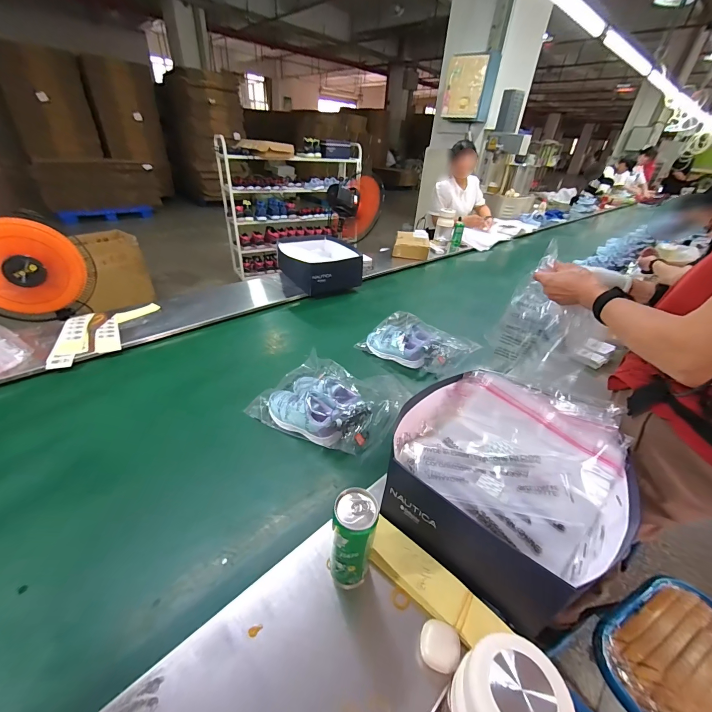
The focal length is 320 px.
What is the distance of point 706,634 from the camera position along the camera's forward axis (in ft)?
1.920

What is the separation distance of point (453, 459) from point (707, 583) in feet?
4.167

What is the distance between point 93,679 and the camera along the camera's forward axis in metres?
0.389

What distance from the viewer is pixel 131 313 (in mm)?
1019

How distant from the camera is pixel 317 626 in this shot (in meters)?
0.415

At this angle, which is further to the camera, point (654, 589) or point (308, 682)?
point (654, 589)

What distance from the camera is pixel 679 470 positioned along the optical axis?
498 millimetres

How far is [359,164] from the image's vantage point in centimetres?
253.3

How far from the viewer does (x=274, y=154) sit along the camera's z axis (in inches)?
85.46

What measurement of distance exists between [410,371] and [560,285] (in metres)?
0.425

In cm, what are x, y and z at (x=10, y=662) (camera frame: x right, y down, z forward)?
(-41.5, 36.7, 39.0)

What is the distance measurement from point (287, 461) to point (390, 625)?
30.9cm

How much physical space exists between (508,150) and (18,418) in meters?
2.958

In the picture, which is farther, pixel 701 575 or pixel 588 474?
pixel 701 575

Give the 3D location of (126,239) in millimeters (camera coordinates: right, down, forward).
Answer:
(-1542, -791, 2150)

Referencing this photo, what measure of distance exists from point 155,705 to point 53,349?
0.862 metres

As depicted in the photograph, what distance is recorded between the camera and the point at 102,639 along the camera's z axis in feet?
1.380

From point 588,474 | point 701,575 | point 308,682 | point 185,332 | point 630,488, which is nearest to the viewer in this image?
point 308,682

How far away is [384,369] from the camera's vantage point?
0.897 metres

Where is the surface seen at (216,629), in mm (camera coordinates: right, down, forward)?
(-174, 342, 406)

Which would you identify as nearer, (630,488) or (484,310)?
(630,488)

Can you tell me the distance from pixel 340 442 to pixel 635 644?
629 mm

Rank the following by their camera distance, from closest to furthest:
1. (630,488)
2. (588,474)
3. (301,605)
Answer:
(301,605)
(630,488)
(588,474)
